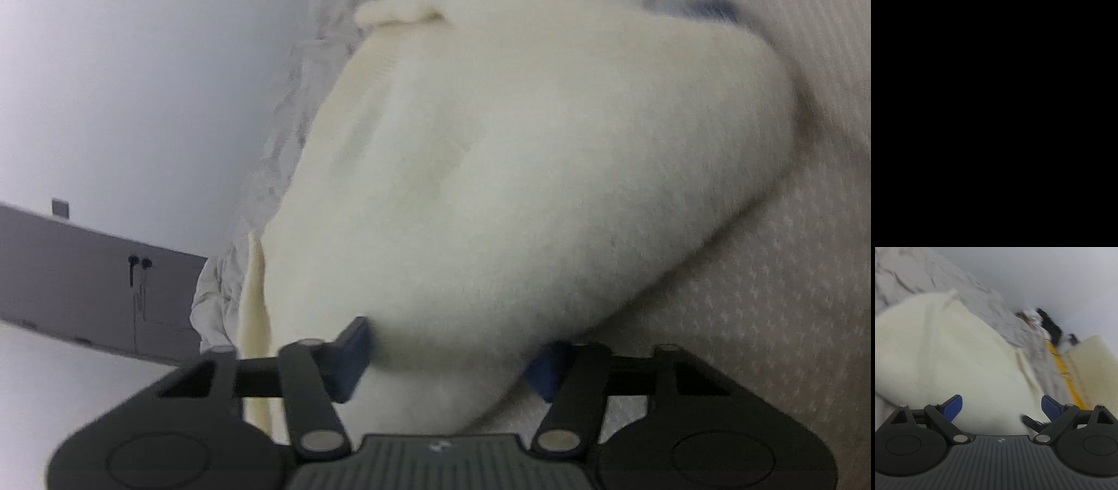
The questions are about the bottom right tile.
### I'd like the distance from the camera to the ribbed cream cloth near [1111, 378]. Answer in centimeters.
76.5 cm

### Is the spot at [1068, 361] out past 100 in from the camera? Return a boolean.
false

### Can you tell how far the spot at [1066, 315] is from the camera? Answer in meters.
1.328 m

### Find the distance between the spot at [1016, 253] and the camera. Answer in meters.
0.864 m

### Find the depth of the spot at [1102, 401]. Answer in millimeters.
740 mm

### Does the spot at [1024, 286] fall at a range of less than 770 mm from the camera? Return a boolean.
false

